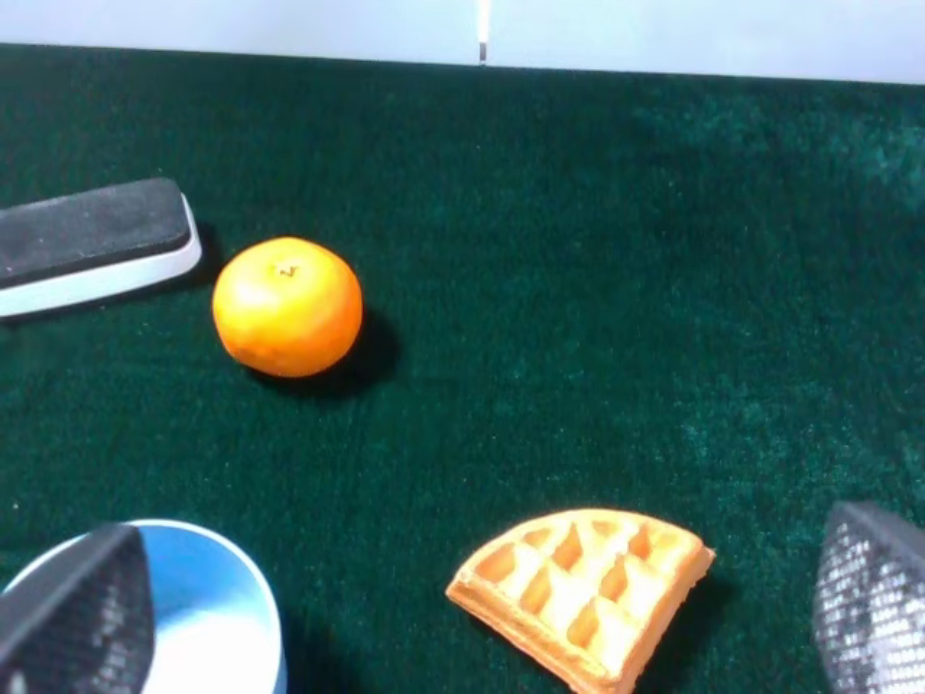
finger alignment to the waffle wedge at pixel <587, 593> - right 2 inches; down 6 inches
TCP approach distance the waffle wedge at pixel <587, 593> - 8 inches
